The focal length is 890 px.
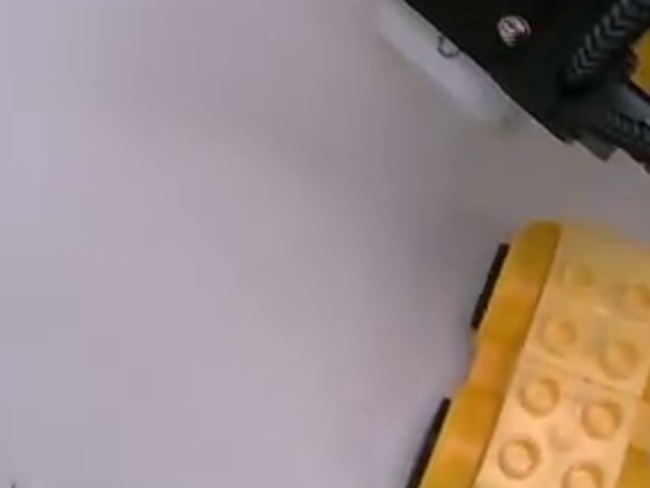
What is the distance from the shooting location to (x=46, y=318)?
0.863ft

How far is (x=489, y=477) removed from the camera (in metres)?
0.204

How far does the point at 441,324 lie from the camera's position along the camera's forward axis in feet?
0.845

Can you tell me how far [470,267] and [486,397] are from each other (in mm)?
55

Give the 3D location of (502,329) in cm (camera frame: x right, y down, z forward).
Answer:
(4.7, 2.3, 23.1)

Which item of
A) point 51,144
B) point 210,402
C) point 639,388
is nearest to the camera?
point 639,388

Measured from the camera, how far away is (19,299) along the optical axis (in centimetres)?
26.5

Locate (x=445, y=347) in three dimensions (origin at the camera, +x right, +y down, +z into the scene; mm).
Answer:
(35, 30, 255)

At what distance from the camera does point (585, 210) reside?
0.886 ft

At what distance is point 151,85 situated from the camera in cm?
29.1

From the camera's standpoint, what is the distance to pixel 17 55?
297mm

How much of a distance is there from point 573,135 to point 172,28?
0.543 ft

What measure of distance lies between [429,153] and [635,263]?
0.081m

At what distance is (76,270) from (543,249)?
133 millimetres

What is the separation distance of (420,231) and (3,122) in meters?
0.131

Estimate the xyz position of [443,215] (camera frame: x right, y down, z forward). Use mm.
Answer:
(37, -9, 271)

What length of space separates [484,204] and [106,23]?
13.6cm

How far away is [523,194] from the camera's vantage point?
272 mm

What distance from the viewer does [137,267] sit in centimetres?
26.8

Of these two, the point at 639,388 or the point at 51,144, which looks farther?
the point at 51,144

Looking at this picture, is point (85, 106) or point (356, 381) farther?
point (85, 106)

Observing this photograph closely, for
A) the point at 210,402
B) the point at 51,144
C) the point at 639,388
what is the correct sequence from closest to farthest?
the point at 639,388
the point at 210,402
the point at 51,144

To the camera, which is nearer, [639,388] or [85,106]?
[639,388]
